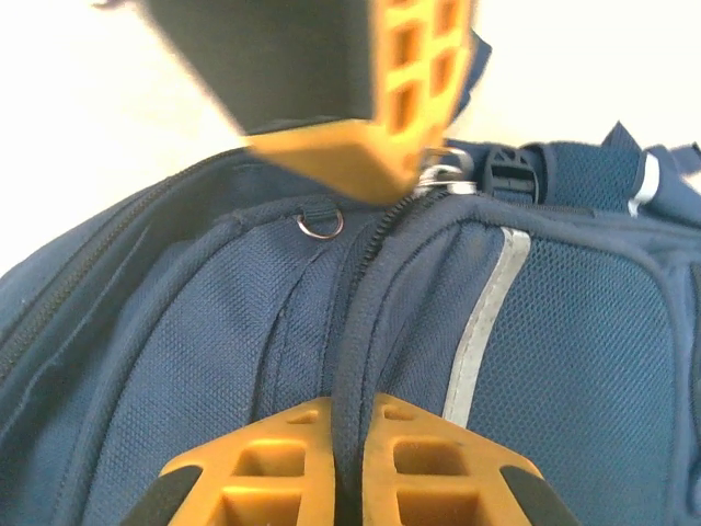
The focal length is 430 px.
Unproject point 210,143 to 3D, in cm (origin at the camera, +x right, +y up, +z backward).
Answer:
(-6.6, 5.7, -20.8)

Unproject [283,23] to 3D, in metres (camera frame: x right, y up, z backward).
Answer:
(-0.010, 0.037, -0.067)

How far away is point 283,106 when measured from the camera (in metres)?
0.080

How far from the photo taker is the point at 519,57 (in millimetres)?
304

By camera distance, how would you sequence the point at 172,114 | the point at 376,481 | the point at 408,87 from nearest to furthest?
the point at 376,481
the point at 408,87
the point at 172,114

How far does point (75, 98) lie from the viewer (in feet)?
0.623

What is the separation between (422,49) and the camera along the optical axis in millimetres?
81

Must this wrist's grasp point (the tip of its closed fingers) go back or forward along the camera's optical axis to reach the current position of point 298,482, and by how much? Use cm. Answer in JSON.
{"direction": "back", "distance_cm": 3.4}

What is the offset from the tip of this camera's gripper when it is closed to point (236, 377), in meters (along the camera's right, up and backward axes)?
(-0.029, 0.005, -0.014)

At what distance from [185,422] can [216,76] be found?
0.080 meters

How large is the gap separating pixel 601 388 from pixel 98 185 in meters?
0.206

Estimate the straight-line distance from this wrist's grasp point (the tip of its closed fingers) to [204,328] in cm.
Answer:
4.5

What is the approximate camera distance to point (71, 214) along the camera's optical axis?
18.0 centimetres

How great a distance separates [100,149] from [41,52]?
0.164 feet

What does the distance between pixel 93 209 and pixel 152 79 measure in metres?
0.070

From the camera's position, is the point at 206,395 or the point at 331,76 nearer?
the point at 331,76

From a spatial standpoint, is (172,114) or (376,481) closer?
(376,481)

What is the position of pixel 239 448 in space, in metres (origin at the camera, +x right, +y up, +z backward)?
(-0.017, -0.030, -0.069)

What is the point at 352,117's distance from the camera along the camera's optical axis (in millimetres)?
73

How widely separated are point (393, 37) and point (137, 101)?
0.170m

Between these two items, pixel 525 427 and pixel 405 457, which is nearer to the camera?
pixel 405 457

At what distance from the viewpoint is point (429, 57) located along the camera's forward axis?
0.086 meters

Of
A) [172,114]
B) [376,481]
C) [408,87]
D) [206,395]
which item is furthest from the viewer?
[172,114]

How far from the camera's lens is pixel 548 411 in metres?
0.122

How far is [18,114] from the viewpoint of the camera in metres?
0.180

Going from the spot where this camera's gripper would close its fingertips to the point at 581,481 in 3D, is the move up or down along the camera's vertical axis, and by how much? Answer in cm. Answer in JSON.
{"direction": "down", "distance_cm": 3.1}

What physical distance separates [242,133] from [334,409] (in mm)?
60
